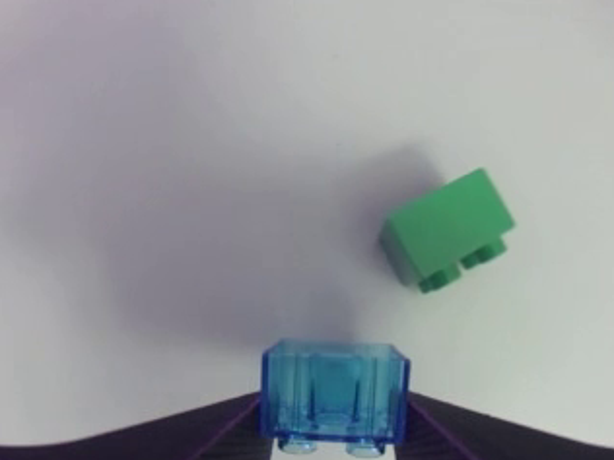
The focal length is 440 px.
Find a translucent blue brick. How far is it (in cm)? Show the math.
Location: (339, 394)
Opposite edges: (261, 393), (406, 402)
Apparent span = √((406 − 261)² + (402 − 393)²) = 145 px
True span ≈ 3.1 cm
Depth = focal length × true span / apparent span = 440 × 3.1 / 145 = 9.4 cm
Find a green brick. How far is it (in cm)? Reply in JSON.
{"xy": [451, 230], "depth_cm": 11.3}
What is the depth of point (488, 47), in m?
0.152
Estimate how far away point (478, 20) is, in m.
0.153
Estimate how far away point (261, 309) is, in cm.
14.4
